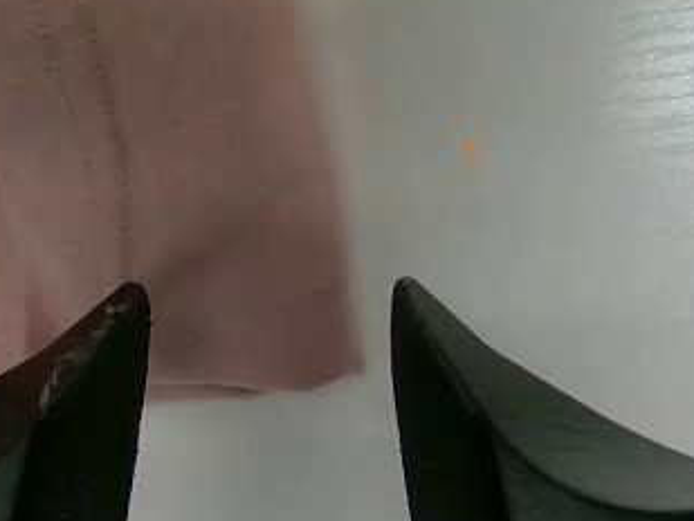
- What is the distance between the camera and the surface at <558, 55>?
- 14.4 centimeters.
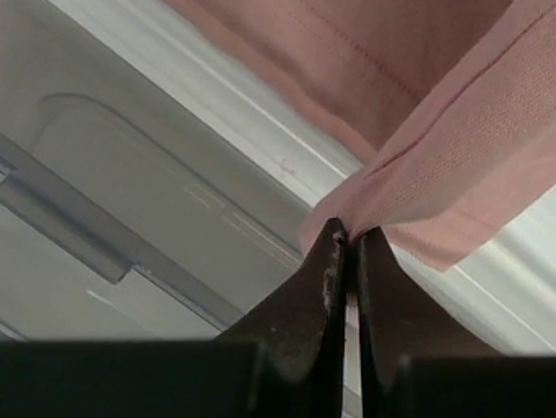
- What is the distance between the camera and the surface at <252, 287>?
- 29.1 centimeters.
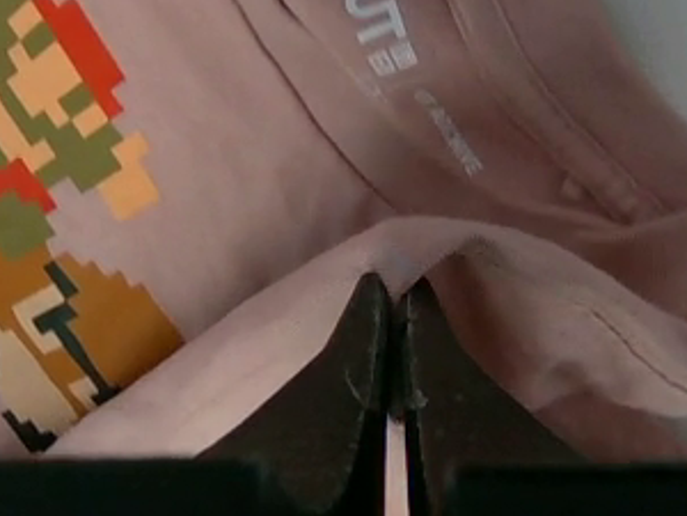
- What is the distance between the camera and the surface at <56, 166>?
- 28.6 centimeters.
